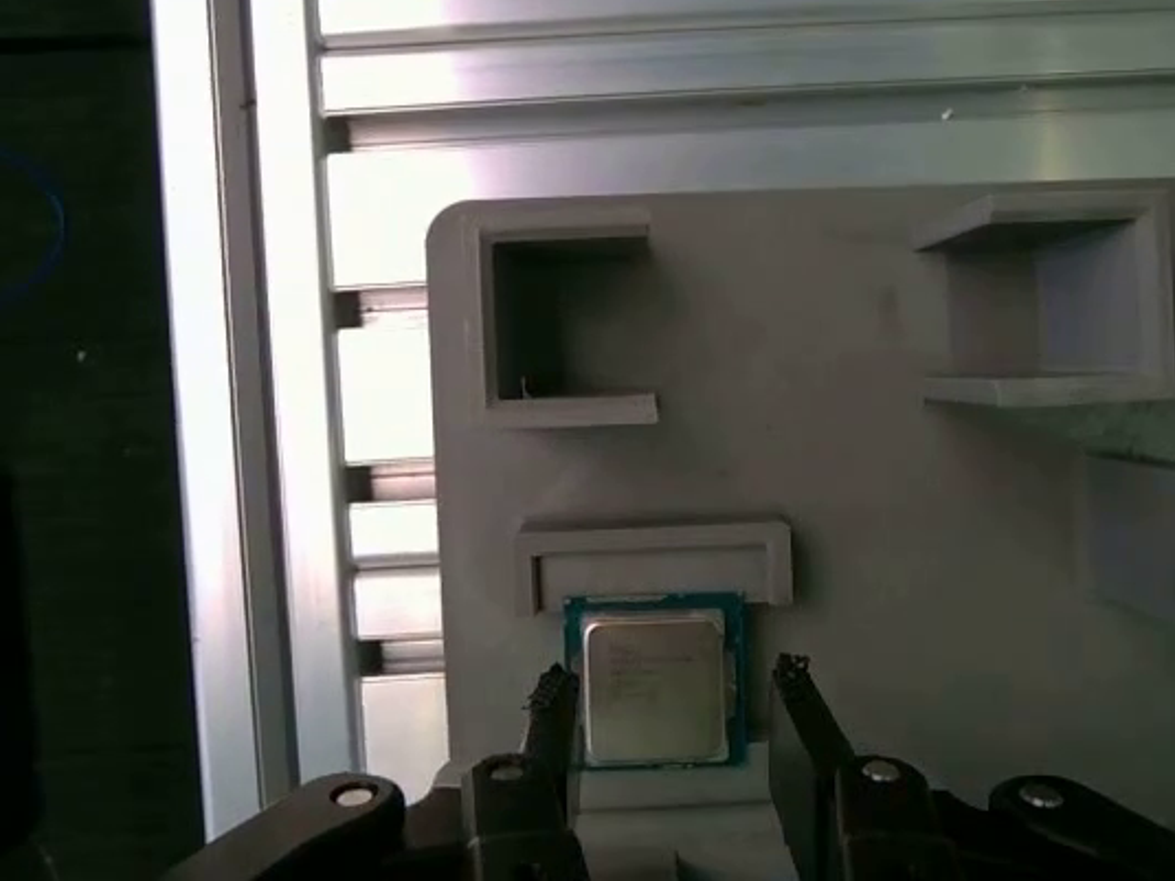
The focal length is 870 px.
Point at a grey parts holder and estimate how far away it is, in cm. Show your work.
Location: (1057, 277)
Opposite edges: (946, 304), (1172, 290)
Size in the image = √((1172 - 946)² + (304 - 290)²) = 226 px
Physical size ≈ 4.7 cm
Distance from the camera = focal length · physical size / size in the image = 870 · 4.7 / 226 = 18.1 cm
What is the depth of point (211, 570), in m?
0.20
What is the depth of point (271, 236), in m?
0.20
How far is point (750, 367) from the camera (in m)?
0.19
